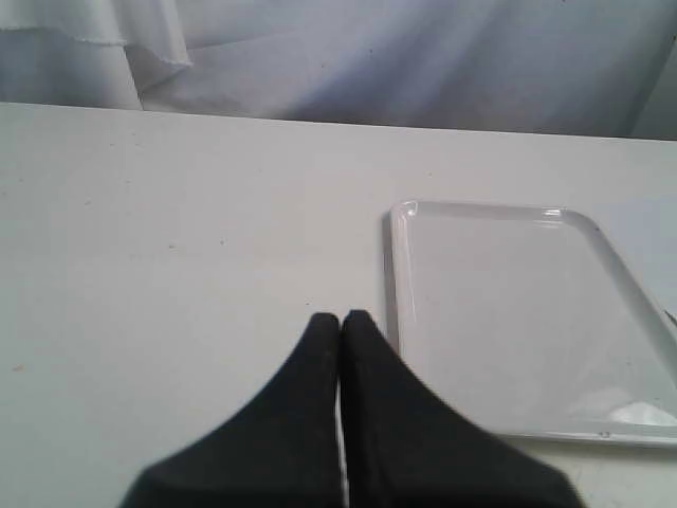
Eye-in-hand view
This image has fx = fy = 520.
line length point (452,394) to the tray at (403,274)	117 mm
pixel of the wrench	no wrench in view
point (675,230) → point (199,182) length	473 mm
